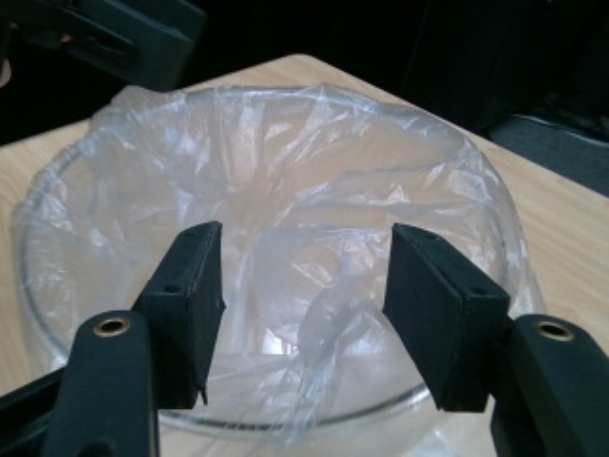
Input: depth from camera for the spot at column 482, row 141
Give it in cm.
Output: I'd say 48.1 centimetres.
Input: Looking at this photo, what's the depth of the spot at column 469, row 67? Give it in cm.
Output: Looks like 143.8 centimetres.
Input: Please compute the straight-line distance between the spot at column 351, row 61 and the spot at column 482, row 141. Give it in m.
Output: Roughly 1.107 metres.
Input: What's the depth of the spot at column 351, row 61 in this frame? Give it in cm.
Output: About 147.3 centimetres from the camera.
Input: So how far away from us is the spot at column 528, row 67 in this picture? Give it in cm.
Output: Its depth is about 161.7 centimetres.
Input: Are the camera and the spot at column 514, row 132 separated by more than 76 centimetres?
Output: Yes.
